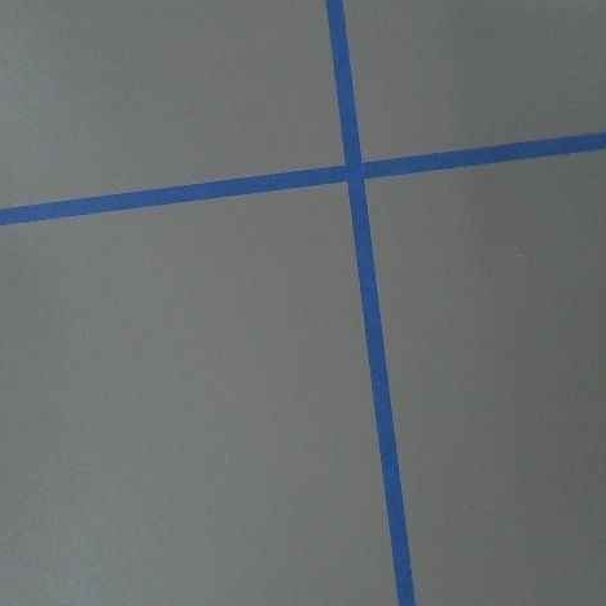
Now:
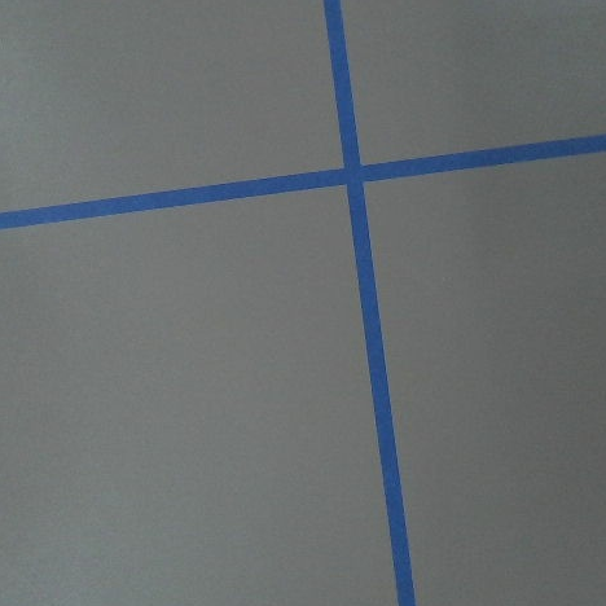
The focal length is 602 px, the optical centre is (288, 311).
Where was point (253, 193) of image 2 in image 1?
[253, 190]
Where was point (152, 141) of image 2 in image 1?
[152, 138]
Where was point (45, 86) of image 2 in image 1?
[45, 81]
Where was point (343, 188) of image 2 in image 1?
[344, 185]
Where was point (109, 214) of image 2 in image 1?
[108, 210]
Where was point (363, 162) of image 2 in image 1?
[364, 159]
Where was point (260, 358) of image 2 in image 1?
[261, 355]
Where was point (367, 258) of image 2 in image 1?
[367, 255]
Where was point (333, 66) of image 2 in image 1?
[334, 63]
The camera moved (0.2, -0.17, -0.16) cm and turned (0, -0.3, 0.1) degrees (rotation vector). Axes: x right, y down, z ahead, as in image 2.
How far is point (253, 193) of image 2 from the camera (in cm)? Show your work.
In image 1: (253, 190)
Lens distortion: small
With the camera's turn undone = (253, 190) rotated by (0, 0.3, -0.1) degrees = (256, 190)
Shift in x = 256 - 253 = 3 px, too small to triangulate
Depth ≈ 36.0 cm
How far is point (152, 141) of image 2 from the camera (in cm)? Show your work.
In image 1: (152, 138)
Lens distortion: small
With the camera's turn undone = (152, 138) rotated by (0, 0.3, -0.1) degrees = (155, 138)
Shift in x = 155 - 152 = 3 px, too small to triangulate
Depth ≈ 36.2 cm
